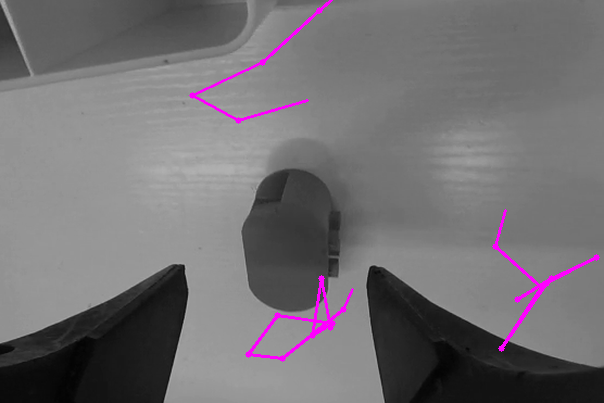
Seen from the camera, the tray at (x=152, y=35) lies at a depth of 0.12 m.
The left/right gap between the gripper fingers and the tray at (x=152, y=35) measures 0.03 m left.
